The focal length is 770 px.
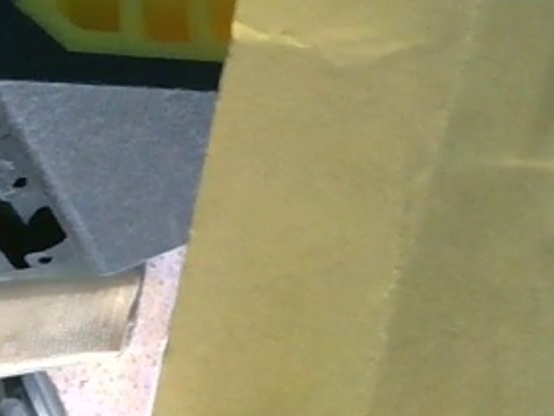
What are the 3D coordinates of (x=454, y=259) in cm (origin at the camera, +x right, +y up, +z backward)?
(2.0, -0.6, -9.1)

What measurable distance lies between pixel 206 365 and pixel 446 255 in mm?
32

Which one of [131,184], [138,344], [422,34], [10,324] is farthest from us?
[138,344]

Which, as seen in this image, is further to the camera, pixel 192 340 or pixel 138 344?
pixel 138 344

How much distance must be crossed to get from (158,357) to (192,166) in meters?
0.215

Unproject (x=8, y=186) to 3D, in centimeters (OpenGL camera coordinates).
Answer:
(-4.6, 0.4, -12.9)

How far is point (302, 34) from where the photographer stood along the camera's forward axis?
0.085 metres

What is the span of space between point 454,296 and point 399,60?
29mm

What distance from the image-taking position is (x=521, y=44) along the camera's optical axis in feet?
0.286

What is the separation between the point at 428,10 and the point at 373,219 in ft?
0.075

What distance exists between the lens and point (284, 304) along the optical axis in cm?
9.0

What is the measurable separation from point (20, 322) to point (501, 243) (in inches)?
9.10

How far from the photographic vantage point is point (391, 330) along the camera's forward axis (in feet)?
0.290

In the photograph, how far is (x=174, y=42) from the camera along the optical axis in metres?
0.115

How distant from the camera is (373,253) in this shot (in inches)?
3.42

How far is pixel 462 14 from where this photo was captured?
81 mm

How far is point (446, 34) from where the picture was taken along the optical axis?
0.269ft

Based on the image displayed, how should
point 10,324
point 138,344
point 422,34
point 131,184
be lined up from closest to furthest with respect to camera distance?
point 422,34 → point 131,184 → point 10,324 → point 138,344

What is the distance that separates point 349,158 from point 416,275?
15mm

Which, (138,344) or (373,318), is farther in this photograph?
(138,344)

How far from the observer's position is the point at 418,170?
0.278ft

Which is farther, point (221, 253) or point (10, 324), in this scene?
point (10, 324)

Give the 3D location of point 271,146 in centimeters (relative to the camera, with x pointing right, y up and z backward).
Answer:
(-0.1, 0.7, -8.8)
